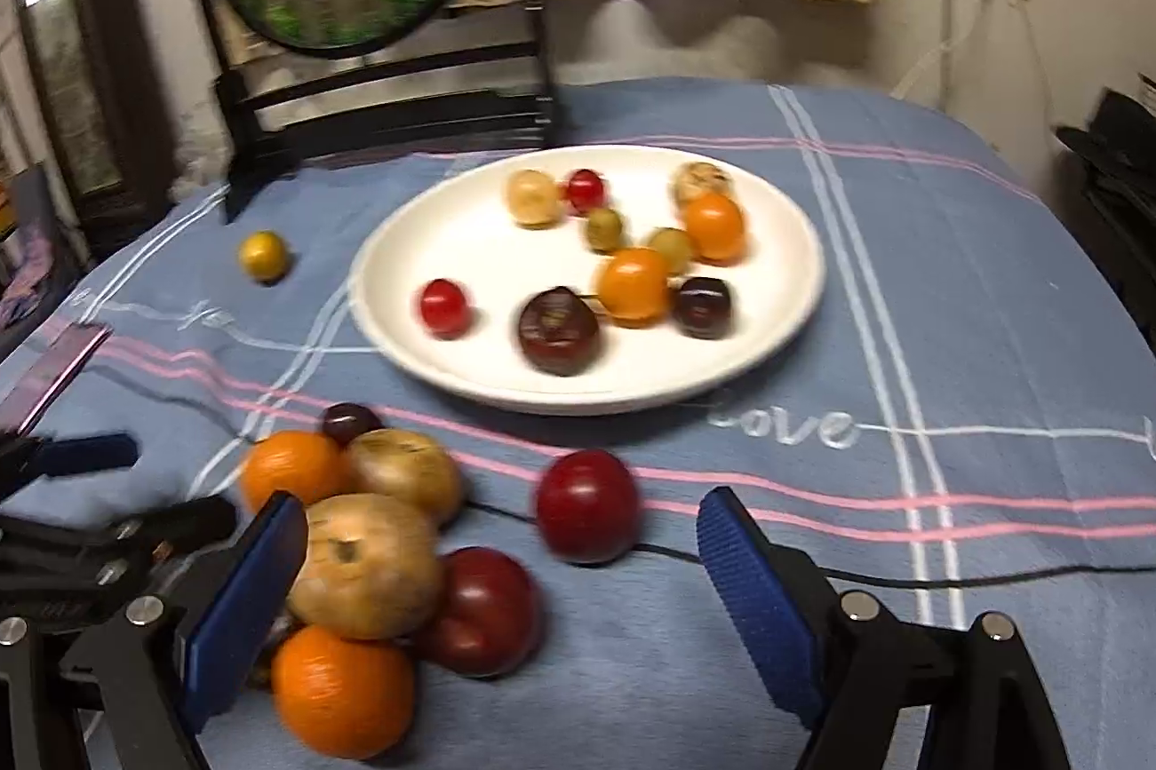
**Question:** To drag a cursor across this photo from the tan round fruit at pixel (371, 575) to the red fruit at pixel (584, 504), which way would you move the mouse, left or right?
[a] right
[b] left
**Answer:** [a]

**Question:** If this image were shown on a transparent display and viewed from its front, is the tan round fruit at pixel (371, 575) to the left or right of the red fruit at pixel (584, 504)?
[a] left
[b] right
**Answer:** [a]

